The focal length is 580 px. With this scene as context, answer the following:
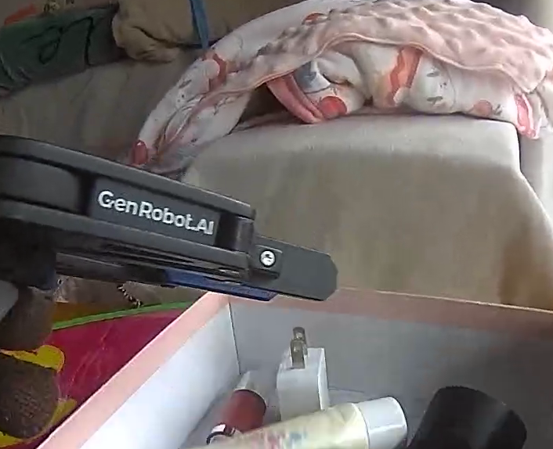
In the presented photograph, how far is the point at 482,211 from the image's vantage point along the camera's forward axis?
0.380 m

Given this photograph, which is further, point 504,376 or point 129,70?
point 129,70

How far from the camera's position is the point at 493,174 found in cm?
37.4

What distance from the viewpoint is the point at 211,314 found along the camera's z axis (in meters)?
0.323

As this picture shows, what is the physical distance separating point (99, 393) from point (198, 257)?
0.381 feet

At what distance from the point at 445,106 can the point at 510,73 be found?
6.0cm

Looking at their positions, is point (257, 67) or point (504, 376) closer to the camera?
point (504, 376)

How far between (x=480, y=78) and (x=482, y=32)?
0.128 feet

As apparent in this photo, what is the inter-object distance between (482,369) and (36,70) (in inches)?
45.93

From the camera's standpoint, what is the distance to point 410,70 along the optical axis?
43.6cm

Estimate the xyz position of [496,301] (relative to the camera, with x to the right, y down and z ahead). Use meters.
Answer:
(0.156, 0.052, 0.395)

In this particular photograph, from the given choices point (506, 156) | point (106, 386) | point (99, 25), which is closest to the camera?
point (106, 386)

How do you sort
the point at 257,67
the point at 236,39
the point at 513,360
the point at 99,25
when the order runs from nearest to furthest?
1. the point at 513,360
2. the point at 257,67
3. the point at 236,39
4. the point at 99,25

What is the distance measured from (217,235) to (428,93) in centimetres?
33.3

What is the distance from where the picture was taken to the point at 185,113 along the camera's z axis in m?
0.547

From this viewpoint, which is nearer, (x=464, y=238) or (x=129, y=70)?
(x=464, y=238)

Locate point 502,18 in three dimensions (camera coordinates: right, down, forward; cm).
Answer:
(17.5, -17.8, 43.8)

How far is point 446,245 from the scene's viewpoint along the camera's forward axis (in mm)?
396

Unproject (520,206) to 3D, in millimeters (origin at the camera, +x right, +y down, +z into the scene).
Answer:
(161, -16, 368)

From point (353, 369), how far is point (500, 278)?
14.3 centimetres

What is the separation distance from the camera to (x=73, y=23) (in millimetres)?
1150

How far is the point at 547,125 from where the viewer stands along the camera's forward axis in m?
0.510

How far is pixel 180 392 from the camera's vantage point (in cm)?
29.5
